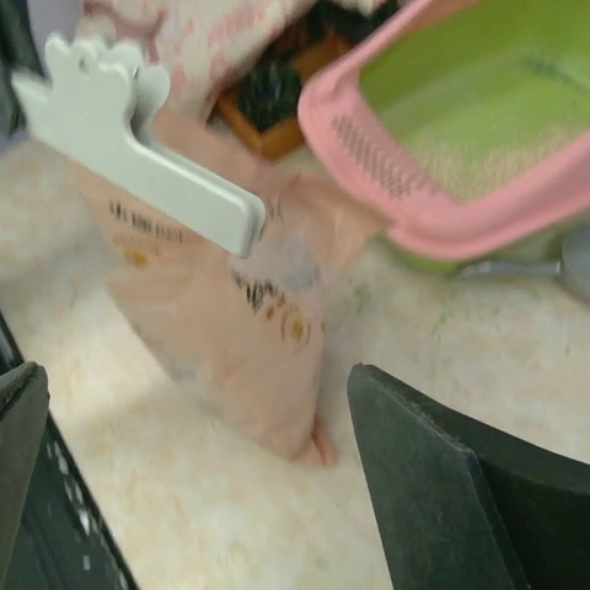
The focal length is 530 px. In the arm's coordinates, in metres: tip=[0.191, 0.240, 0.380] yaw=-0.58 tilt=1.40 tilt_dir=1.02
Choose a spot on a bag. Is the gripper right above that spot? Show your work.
Bag: at (221, 310)
Going straight down, the gripper lands at: (284, 532)
Error right in the picture ≈ -0.022 m
Error up in the picture ≈ 0.111 m
Picture right, in the arm's axes = (cos(yaw), sin(yaw)) = (cos(-0.58), sin(-0.58)) = (0.836, -0.548)
Picture up, in the arm's axes = (-sin(yaw), cos(yaw)) = (0.548, 0.836)
Move = error right × picture right + error up × picture up = -0.022 × (0.836, -0.548) + 0.111 × (0.548, 0.836) = (0.042, 0.105) m
Goal = tip + move = (0.191, 0.240) + (0.042, 0.105) = (0.233, 0.345) m
Length of the move = √(0.042² + 0.105²) = 0.113 m
Lined up (within 0.02 m)? 0.113 ≥ 0.02, so no
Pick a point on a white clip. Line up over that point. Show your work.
White clip: at (91, 111)
Going straight down, the gripper lands at: (284, 532)
Error right in the picture ≈ -0.036 m
Error up in the picture ≈ 0.088 m
Picture right, in the arm's axes = (cos(yaw), sin(yaw)) = (cos(-0.58), sin(-0.58)) = (0.836, -0.548)
Picture up, in the arm's axes = (-sin(yaw), cos(yaw)) = (0.548, 0.836)
Move = error right × picture right + error up × picture up = -0.036 × (0.836, -0.548) + 0.088 × (0.548, 0.836) = (0.018, 0.093) m
Goal = tip + move = (0.191, 0.240) + (0.018, 0.093) = (0.209, 0.333) m
Length of the move = √(0.018² + 0.093²) = 0.095 m
Lined up before the move (within 0.02 m)? 0.095 ≥ 0.02, so no
